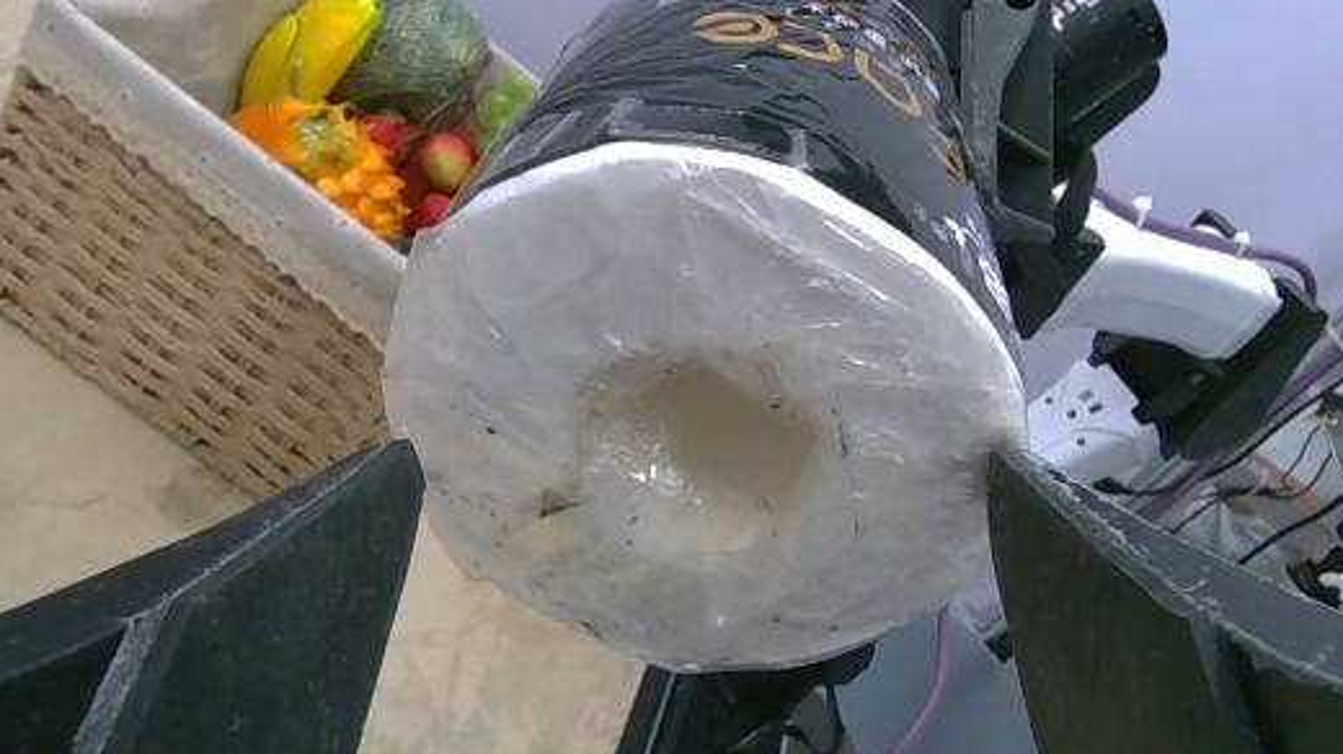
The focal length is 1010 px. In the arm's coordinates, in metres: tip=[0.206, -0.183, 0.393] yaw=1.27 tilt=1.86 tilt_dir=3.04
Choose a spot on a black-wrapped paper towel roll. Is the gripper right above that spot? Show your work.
Black-wrapped paper towel roll: pixel (701, 386)
Where the gripper would land: (699, 463)
Error right in the picture ≈ -0.007 m
Error up in the picture ≈ 0.004 m
Picture right, in the arm's axes = (cos(yaw), sin(yaw)) = (cos(1.27), sin(1.27)) = (0.296, 0.955)
Picture up, in the arm's axes = (-sin(yaw), cos(yaw)) = (-0.955, 0.296)
Move = error right × picture right + error up × picture up = -0.007 × (0.296, 0.955) + 0.004 × (-0.955, 0.296) = (-0.006, -0.006) m
New position = tip + move = (0.206, -0.183) + (-0.006, -0.006) = (0.200, -0.189) m
Length of the move = √((-0.006)² + (-0.006)²) = 0.008 m
Lined up (within 0.02 m)? 0.008 < 0.02, so yes
